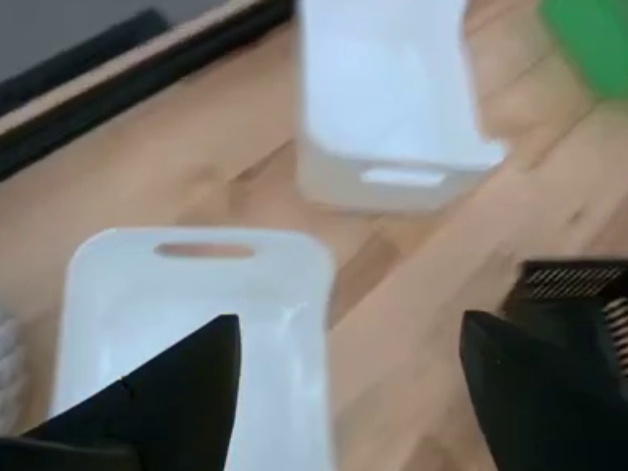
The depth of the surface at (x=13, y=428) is 29.6 cm.
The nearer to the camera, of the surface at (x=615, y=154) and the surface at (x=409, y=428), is the surface at (x=409, y=428).
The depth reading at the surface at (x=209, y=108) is 42.1 cm.
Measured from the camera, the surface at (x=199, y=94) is 42.6 cm away.
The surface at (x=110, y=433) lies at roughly 5.9 cm from the camera.
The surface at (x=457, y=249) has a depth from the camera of 41.4 cm.
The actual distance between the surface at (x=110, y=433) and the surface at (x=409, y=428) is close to 31.7 cm.
